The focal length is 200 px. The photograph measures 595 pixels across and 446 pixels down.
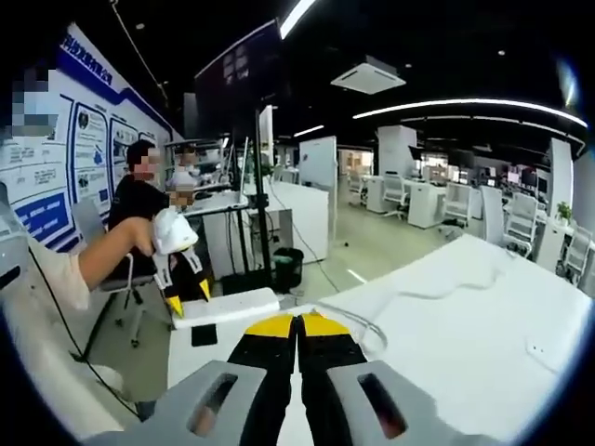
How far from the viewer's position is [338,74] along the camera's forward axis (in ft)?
7.60

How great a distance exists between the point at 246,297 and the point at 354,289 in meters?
0.24

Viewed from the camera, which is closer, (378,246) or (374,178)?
(378,246)

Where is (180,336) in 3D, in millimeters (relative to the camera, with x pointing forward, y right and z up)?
(273, -215, -206)

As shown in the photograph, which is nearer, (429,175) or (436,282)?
(436,282)

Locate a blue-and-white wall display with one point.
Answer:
[93, 158]

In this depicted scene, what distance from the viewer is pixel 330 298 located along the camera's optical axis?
39.8 cm

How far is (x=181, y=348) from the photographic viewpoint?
0.25 meters

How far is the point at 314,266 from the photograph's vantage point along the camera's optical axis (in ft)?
6.65

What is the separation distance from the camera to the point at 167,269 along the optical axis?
295 millimetres

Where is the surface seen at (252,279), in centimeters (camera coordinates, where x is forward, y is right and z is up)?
(161.3, -38.2, -46.1)

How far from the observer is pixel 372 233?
2.84 m

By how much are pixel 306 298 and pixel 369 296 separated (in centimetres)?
120.9

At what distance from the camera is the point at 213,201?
0.82m

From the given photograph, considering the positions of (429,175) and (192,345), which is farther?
(429,175)

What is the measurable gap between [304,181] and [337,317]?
2.62 meters

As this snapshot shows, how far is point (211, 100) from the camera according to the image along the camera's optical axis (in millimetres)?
723

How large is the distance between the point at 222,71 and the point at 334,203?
6.054ft
